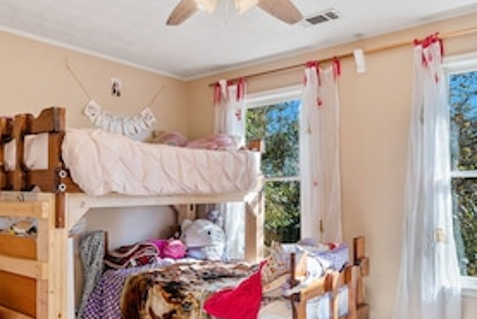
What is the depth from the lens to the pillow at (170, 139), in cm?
363.0
